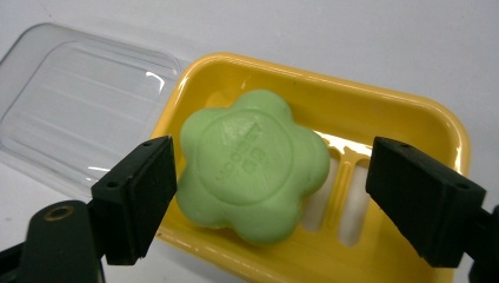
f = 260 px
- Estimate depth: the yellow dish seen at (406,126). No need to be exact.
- 5 inches
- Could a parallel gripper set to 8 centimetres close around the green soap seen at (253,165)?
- Yes
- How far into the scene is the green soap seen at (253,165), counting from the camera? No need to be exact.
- 4 inches
